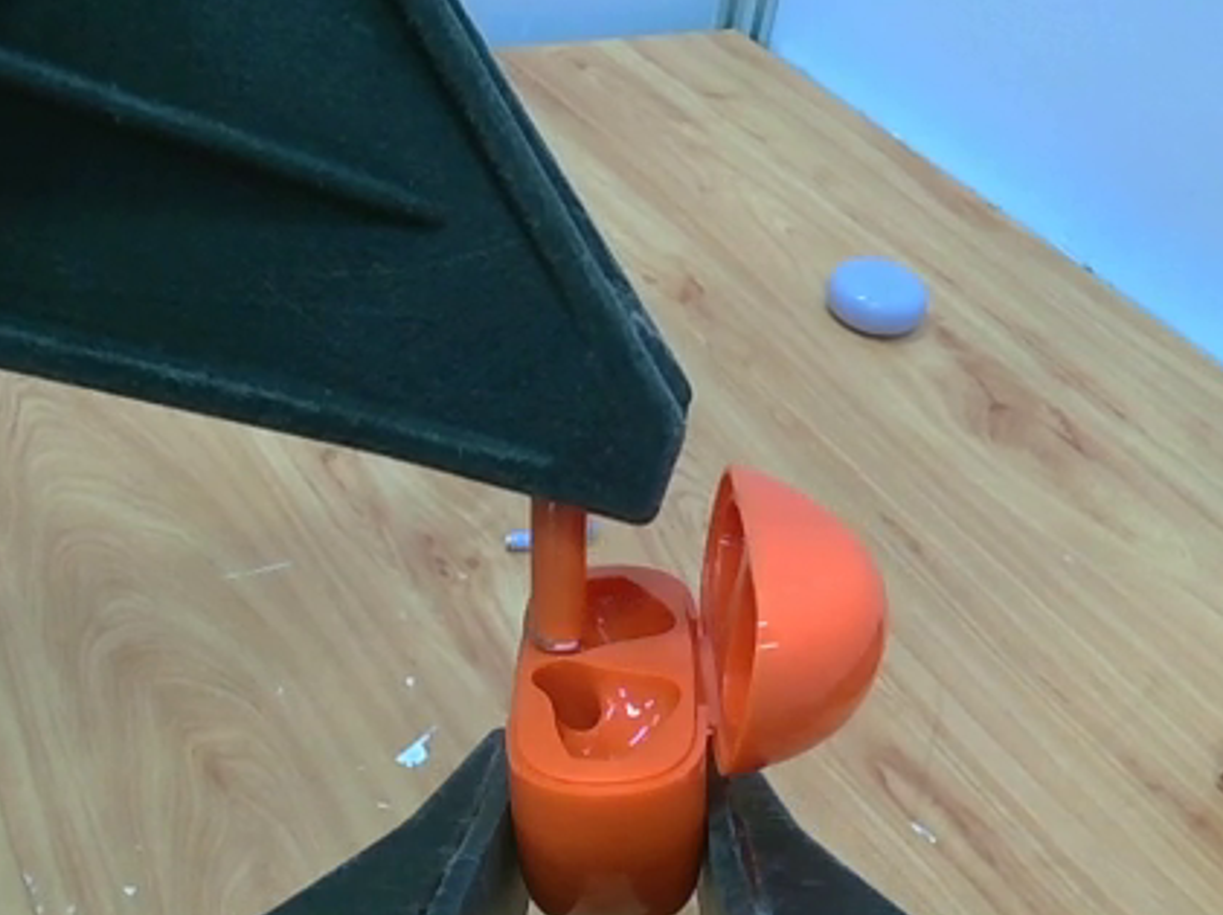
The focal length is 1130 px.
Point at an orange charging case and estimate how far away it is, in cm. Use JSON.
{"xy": [753, 672], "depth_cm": 10.5}
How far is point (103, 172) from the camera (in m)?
0.098
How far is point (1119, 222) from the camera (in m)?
0.653
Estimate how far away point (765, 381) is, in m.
0.513
